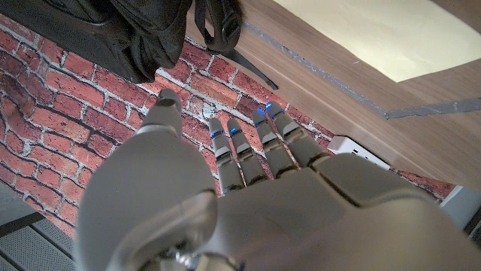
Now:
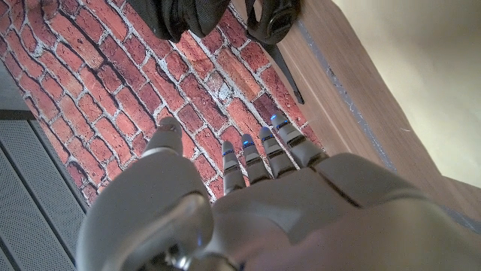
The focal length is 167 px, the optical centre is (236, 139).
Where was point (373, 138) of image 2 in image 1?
[340, 84]
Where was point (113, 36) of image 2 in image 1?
[92, 106]
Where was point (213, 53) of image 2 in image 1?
[185, 82]
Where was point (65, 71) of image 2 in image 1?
[57, 157]
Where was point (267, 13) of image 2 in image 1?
[218, 24]
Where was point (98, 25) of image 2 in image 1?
[76, 103]
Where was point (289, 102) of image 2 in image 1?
[266, 94]
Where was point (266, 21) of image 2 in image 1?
[219, 31]
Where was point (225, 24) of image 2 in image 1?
[187, 54]
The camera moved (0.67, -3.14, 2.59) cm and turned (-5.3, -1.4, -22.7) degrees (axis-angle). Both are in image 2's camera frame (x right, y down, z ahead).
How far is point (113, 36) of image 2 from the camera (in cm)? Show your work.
Match in image 1: (92, 106)
Lens distortion: small, but non-square pixels can throw off triangulation
Depth ≈ 56.3 cm
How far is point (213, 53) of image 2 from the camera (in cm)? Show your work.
Match in image 1: (185, 82)
Lens distortion: small, but non-square pixels can throw off triangulation
Depth ≈ 53.1 cm
